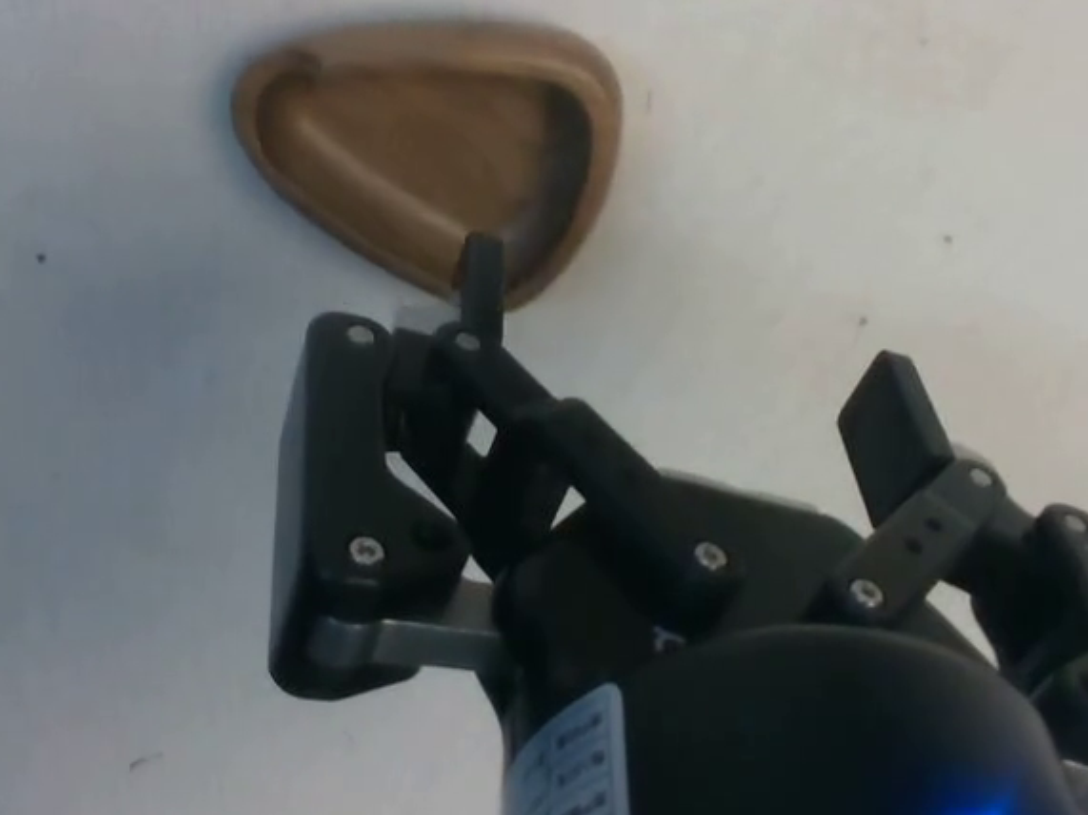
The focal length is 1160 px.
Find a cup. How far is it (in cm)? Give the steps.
Pixel: (433, 147)
Edge pixels: (234, 117), (609, 181)
Size in pixels = sqrt((609 - 234)**2 + (181 - 117)**2) = 380 px
Physical size ~ 10.0 cm
Depth = focal length * physical size / size in pixels = 1160 * 10.0 / 380 = 30.5 cm
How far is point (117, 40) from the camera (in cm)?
28.8
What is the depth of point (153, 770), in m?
0.46
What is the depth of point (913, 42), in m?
0.31
